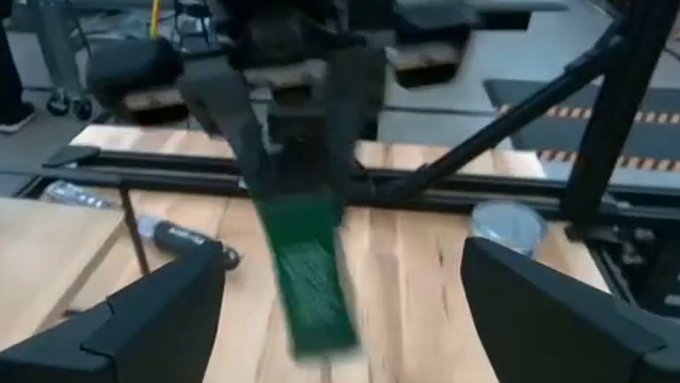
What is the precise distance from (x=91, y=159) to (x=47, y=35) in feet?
6.65

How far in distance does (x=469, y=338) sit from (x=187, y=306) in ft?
1.47

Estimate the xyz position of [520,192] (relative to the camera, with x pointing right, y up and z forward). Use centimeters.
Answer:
(25.4, -0.2, 68.7)

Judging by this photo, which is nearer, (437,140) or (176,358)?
(176,358)

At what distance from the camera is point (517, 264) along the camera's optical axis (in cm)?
9.1

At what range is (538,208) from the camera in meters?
0.65

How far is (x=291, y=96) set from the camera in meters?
0.26

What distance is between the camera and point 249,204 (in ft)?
2.15

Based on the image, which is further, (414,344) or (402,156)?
(402,156)

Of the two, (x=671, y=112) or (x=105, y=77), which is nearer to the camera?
(x=105, y=77)

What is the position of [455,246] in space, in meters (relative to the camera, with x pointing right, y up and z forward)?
(0.141, -0.068, 0.598)

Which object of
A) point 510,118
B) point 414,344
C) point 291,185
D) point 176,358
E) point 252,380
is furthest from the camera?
point 510,118

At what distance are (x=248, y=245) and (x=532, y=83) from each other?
9.400ft

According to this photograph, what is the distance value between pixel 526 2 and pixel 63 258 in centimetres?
106.1

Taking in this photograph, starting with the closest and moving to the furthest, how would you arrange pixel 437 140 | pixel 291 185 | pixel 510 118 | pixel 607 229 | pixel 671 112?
pixel 291 185 < pixel 510 118 < pixel 607 229 < pixel 437 140 < pixel 671 112

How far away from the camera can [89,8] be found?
7.041ft

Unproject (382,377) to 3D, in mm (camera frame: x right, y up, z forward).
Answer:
(38, -170, 438)

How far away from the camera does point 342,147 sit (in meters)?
0.21

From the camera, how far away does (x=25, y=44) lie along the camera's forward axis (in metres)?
3.12

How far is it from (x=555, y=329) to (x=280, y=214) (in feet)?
0.40

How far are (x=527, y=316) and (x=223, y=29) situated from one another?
19.7 cm

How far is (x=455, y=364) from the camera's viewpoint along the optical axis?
0.46 meters

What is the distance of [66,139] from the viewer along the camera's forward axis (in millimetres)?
2250
